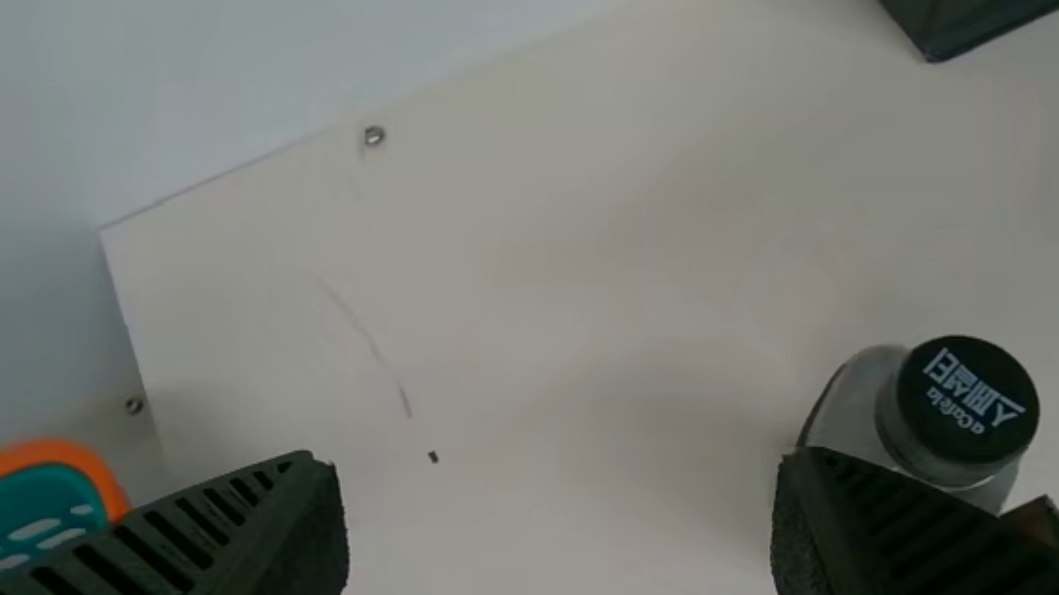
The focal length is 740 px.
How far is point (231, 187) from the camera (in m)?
0.438
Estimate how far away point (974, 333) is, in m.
0.380
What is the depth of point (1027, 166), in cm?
41.0
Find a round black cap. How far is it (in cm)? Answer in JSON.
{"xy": [964, 396], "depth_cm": 19.8}
